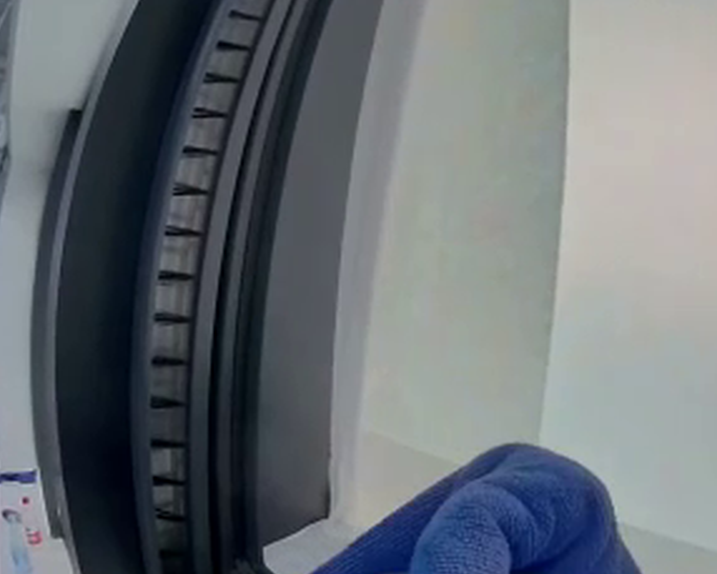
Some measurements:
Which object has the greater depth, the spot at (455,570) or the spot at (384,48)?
spot at (384,48)

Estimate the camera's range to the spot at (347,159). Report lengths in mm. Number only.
163

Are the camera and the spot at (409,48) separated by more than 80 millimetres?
Yep.

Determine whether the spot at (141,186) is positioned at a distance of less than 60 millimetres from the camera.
Nope.

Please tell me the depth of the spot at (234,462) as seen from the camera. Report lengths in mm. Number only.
133

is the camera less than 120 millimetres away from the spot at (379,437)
Nope.

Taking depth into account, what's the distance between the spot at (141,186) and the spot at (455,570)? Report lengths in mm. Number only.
165

